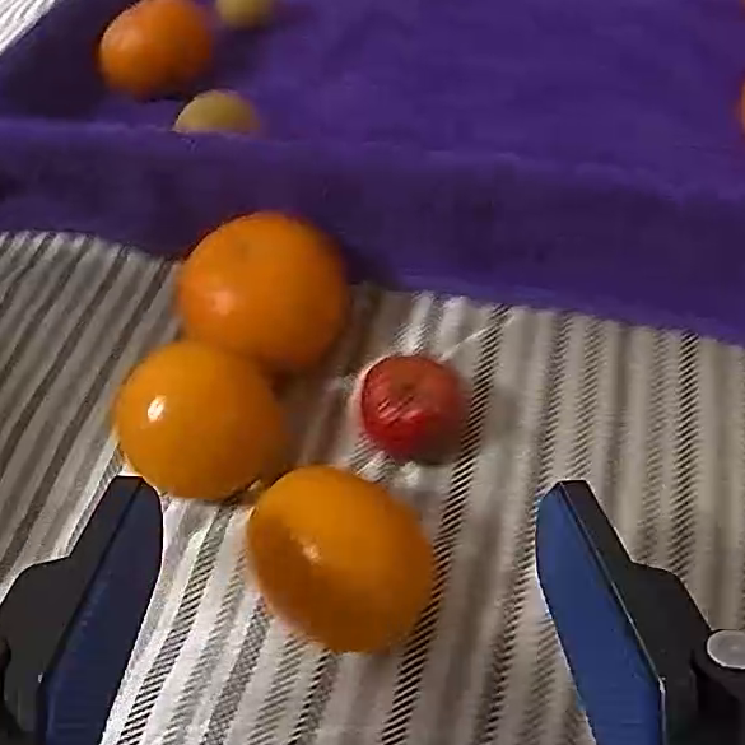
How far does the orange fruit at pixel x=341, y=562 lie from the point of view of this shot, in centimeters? 12.6
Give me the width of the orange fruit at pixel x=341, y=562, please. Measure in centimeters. 3.5
